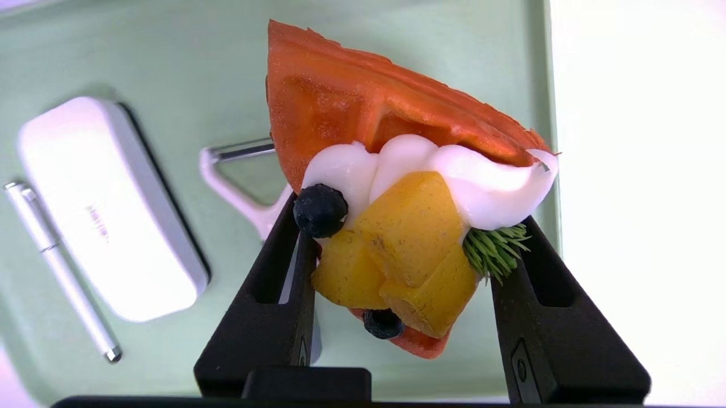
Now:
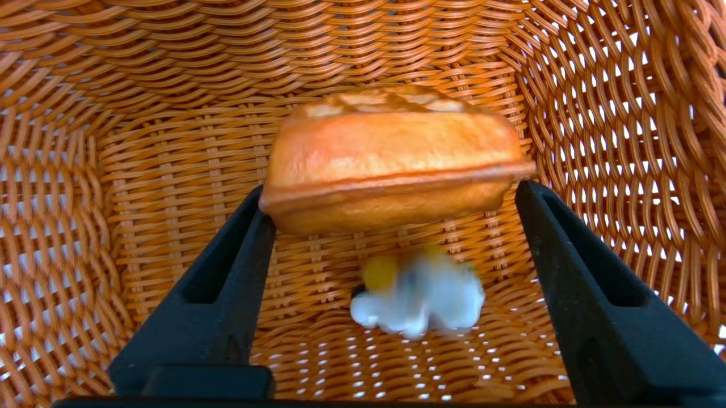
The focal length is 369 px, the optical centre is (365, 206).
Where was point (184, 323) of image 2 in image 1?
on the gripper
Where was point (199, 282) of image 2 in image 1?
on the gripper
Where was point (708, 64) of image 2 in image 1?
out of view
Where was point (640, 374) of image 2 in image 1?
on the gripper
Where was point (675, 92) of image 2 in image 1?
out of view
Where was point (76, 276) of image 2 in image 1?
out of view
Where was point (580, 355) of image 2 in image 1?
on the gripper
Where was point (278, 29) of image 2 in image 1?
out of view
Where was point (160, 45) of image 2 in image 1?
out of view
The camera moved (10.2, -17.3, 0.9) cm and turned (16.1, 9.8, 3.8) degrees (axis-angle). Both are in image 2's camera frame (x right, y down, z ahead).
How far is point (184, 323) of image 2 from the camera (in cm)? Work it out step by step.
In image 1: it moves with the camera, so can't triangulate
Depth by eye: about 6.8 cm
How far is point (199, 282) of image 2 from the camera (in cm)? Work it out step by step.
In image 1: it moves with the camera, so can't triangulate
Depth by eye: about 8.1 cm
